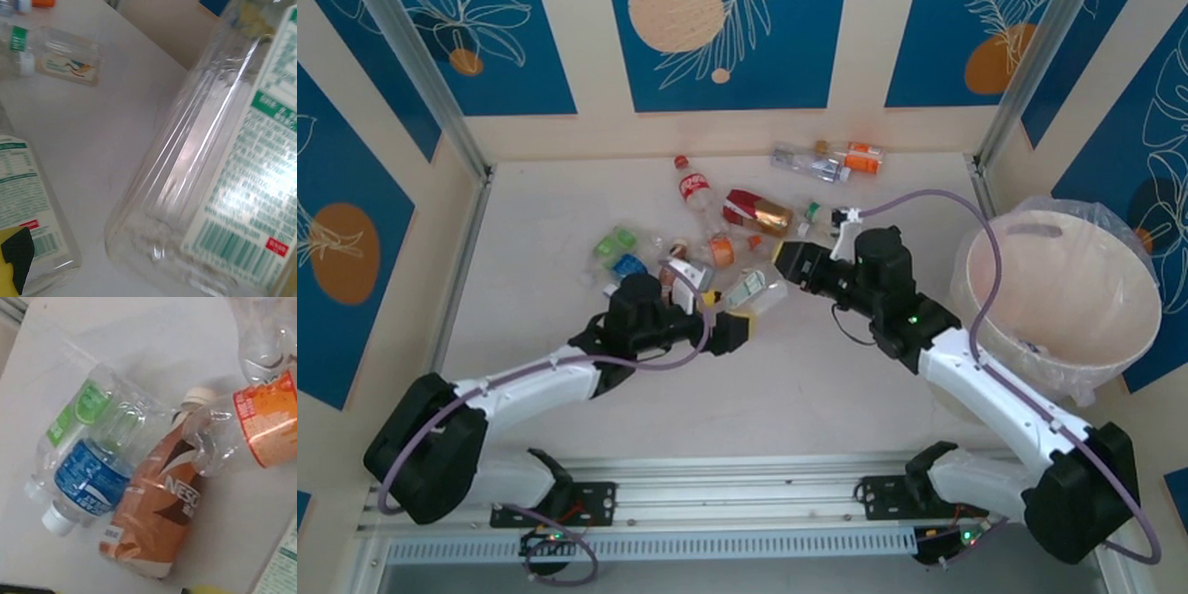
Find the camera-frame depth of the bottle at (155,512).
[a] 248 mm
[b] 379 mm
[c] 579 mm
b

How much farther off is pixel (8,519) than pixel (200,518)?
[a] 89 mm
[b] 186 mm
b

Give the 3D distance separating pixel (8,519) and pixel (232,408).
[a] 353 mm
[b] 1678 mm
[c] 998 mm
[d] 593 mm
a

